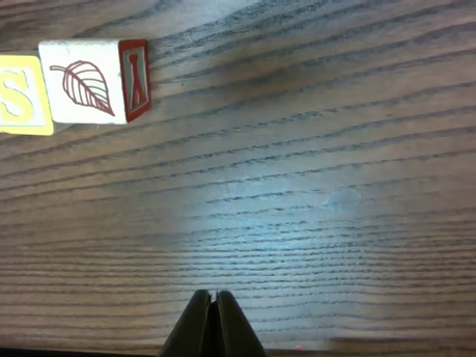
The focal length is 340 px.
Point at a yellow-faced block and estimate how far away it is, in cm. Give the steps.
Pixel: (8, 79)
Edge pixels: (2, 54), (20, 133)
Size in the image = sqrt((20 - 2)**2 + (133 - 54)**2) = 81 px
Actual size ~ 3.0 cm
Depth = focal length * actual size / size in the image = 340 * 3.0 / 81 = 12.6 cm
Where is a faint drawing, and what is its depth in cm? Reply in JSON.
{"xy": [84, 82], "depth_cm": 12.2}
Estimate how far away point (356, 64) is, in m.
0.133
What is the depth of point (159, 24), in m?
0.138
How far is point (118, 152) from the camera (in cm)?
16.5
